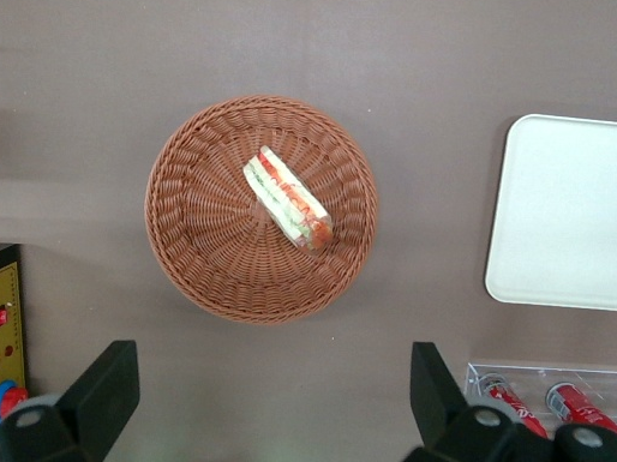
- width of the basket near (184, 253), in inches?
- 11.5 in
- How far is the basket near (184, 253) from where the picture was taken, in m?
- 0.618 m
